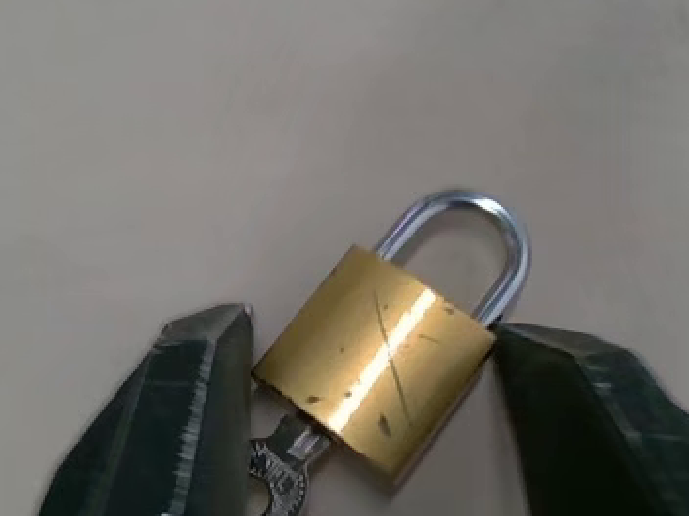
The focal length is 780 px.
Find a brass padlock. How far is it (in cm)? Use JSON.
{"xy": [378, 358], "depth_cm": 9.9}
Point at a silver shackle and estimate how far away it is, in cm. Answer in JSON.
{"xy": [427, 208], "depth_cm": 11.2}
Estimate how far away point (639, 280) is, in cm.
11.2
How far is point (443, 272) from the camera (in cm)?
11.1
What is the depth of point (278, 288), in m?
0.108
